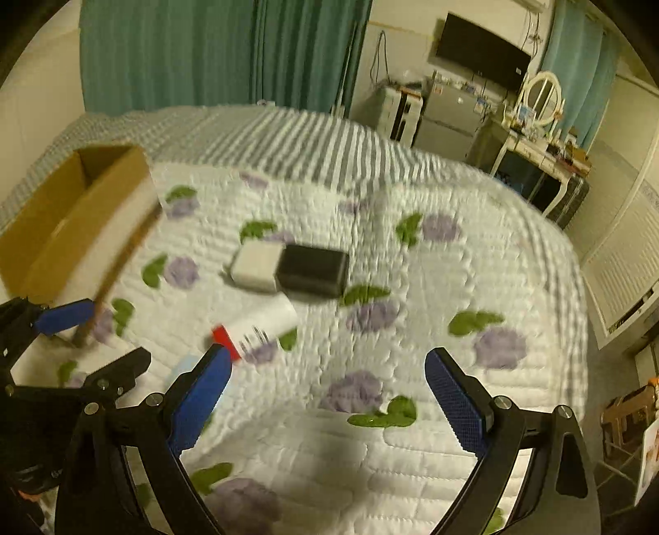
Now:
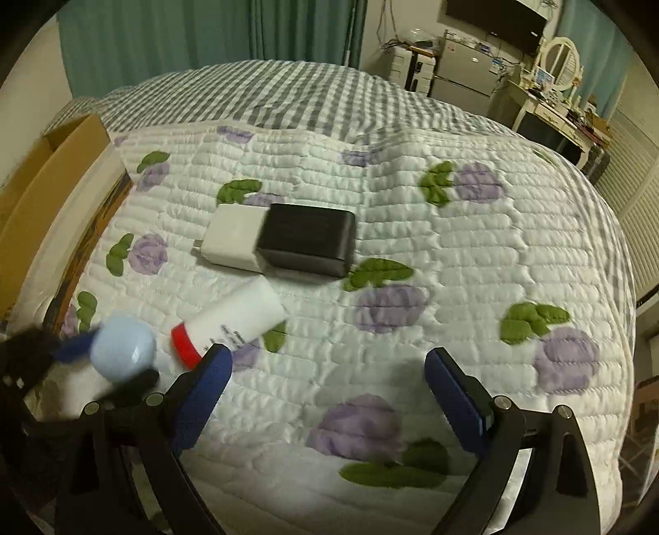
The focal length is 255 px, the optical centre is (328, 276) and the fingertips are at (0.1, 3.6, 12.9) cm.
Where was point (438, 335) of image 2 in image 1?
[406, 332]
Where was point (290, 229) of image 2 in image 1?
[300, 263]
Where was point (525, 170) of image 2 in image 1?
[478, 216]
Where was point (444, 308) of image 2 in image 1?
[410, 316]
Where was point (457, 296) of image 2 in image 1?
[420, 307]
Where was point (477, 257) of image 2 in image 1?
[435, 281]
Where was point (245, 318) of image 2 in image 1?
[270, 323]
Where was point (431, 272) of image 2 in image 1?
[402, 292]
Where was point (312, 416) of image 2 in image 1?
[319, 391]
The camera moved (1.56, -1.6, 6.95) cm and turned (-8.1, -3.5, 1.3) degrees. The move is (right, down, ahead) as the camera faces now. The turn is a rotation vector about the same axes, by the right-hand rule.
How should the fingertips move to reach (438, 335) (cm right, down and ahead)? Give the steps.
Match in image 1: (406, 332)
Lens distortion: small
Corrected for the turn = (406, 332) rotated by (8.1, 3.5, -1.3) degrees = (422, 294)
Shift in y = 294 - 335 = -41 px
Pixels from centre = 294 - 276 = 18 px
Depth = (focal length * move down - pixels from centre * move ahead) / shift = (255 * (-1.6) - 18 * 6.95) / (-41) = (-408 - 125.1) / (-41) = -533.1 / (-41) = 13.0 cm
Right of the camera ~ 6.1 cm
Down from the camera ~ 3.3 cm
Offset = (right, down, depth) - fingertips = (6.1, 3.3, 13.0) - (0.1, 3.6, 12.9) = (6.0, -0.3, 0.1) cm
Between the fingers? no
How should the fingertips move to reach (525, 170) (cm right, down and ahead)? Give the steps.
Match in image 1: (478, 216)
Lens distortion: too large to triangulate
Estimated depth ~ 15.6 cm
Right of the camera ~ 17.0 cm
Down from the camera ~ -9.1 cm
Offset = (right, down, depth) - fingertips = (17.0, -9.1, 15.6) - (0.1, 3.6, 12.9) = (16.9, -12.7, 2.7) cm
Between the fingers? no
